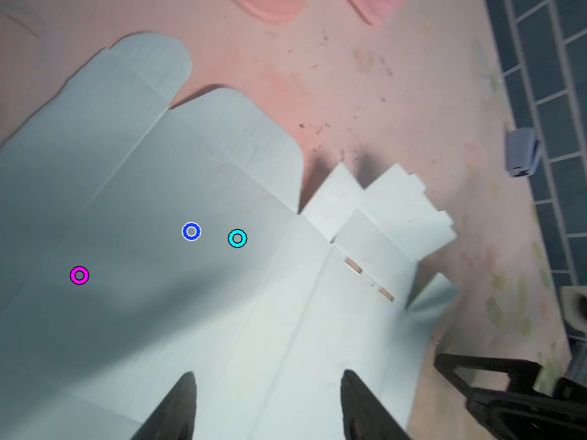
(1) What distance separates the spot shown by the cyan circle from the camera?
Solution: The camera is separated from the spot shown by the cyan circle by 6.2 inches.
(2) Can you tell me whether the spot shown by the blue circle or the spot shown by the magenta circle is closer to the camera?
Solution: In the comparison between the spot shown by the blue circle and the spot shown by the magenta circle, the closer to the camera is the spot shown by the magenta circle.
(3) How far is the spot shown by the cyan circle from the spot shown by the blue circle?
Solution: The 3D distance between the spot shown by the cyan circle and the spot shown by the blue circle comes to 1.2 inches.
